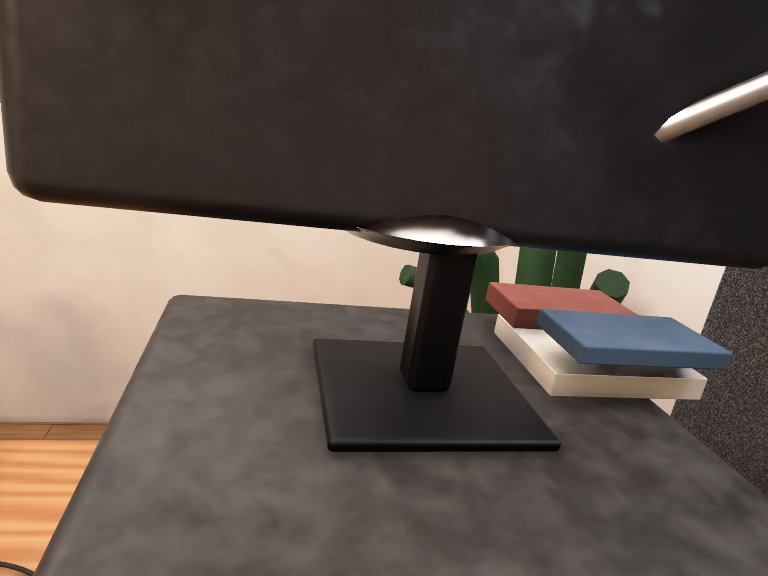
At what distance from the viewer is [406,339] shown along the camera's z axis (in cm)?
64.8

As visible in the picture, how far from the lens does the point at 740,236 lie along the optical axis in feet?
2.096

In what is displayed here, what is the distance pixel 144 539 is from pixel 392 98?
0.430 m

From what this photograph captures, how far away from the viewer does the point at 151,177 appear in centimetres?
49.1

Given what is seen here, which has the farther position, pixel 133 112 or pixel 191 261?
pixel 191 261

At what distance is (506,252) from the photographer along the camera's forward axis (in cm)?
247.7

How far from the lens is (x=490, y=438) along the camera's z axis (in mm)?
569

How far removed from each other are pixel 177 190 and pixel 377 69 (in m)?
0.219

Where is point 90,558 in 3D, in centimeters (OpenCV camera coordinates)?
(-21.1, 19.4, 38.0)

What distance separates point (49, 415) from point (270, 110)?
3.233m

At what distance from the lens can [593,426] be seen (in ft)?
2.138

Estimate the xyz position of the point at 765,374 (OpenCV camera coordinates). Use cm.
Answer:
(73.4, 16.6, 102.0)

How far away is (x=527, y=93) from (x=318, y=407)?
40.3 centimetres

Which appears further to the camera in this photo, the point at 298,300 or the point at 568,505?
the point at 298,300

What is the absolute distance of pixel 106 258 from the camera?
277.8 centimetres

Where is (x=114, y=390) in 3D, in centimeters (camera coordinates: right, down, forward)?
(-154.7, 58.8, 304.3)

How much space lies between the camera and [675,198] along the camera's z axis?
0.603 m

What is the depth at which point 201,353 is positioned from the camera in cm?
68.2

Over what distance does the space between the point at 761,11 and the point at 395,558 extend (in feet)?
2.096

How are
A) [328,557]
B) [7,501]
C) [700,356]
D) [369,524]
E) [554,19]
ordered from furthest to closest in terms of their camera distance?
[7,501] → [700,356] → [554,19] → [369,524] → [328,557]

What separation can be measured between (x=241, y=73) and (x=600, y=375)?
572 millimetres

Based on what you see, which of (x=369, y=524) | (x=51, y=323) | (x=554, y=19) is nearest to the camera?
(x=369, y=524)
